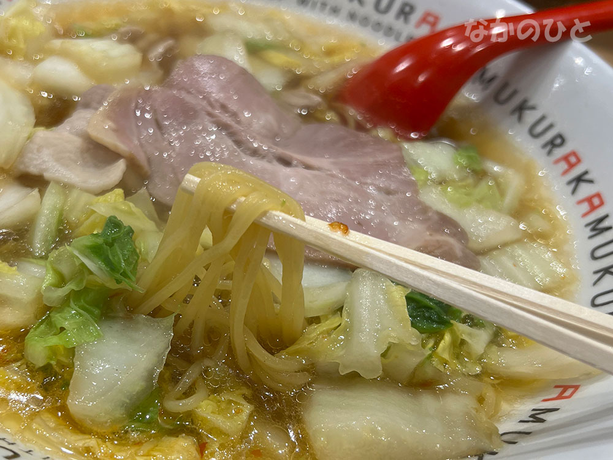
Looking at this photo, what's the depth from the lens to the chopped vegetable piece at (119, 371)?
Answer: approx. 16 cm
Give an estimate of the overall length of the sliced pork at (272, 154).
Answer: approx. 12 cm
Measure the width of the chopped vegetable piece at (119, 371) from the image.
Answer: approx. 3 cm
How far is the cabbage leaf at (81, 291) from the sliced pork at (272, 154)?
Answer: approx. 8 cm
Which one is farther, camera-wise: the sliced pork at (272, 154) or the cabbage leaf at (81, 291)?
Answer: the sliced pork
